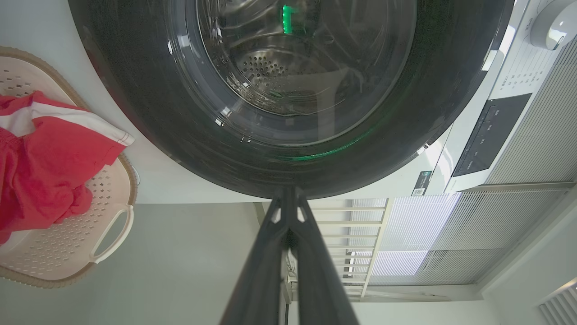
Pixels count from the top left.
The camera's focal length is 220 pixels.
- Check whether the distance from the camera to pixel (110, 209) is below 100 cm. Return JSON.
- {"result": true}
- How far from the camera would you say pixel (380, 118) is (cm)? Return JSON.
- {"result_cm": 33}
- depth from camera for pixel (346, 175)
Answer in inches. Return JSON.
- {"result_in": 14}
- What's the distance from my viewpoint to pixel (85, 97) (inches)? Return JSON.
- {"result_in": 14}
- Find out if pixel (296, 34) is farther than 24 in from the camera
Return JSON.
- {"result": false}
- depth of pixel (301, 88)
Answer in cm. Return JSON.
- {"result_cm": 36}
